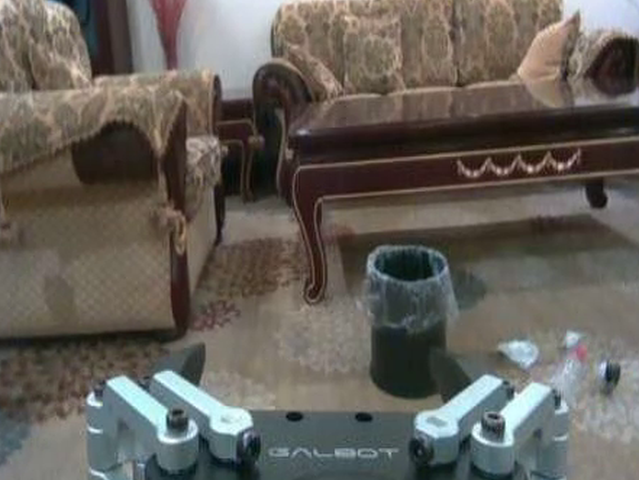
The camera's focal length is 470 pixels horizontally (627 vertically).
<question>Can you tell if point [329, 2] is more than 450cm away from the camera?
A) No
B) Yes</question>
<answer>A</answer>
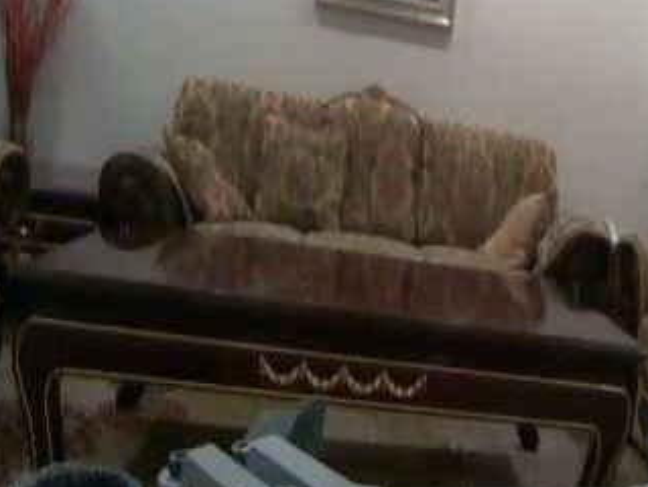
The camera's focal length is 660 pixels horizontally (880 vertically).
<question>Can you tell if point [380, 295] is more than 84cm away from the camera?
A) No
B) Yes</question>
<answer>B</answer>
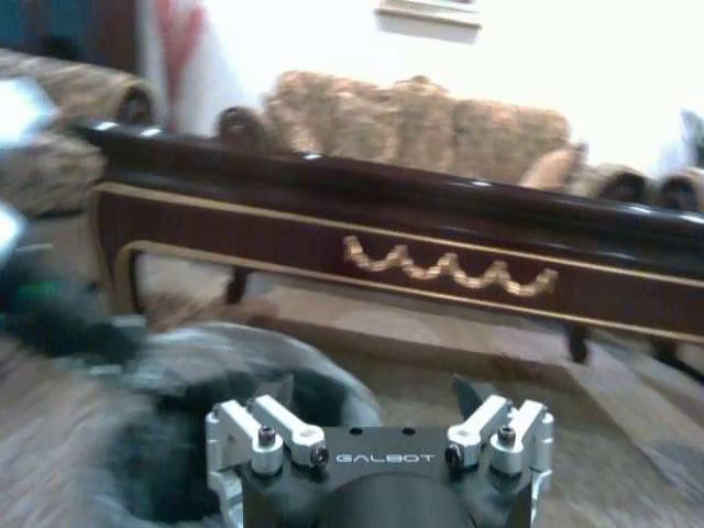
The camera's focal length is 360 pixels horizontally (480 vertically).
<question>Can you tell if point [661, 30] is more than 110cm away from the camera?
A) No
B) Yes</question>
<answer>B</answer>
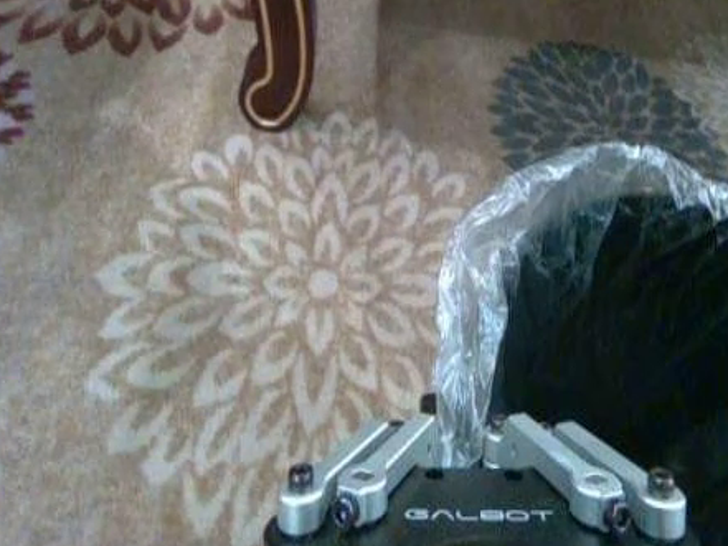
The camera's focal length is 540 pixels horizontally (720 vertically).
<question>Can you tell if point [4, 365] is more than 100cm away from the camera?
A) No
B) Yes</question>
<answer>A</answer>
